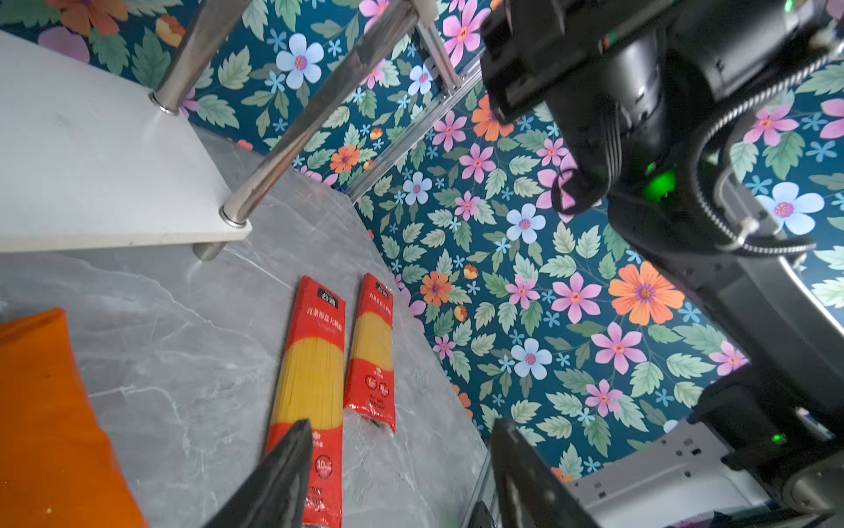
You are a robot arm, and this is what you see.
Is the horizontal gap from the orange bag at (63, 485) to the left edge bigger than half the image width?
no
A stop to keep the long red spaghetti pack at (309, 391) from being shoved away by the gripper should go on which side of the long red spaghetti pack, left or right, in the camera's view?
left
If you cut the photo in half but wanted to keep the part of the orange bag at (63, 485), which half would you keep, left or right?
left
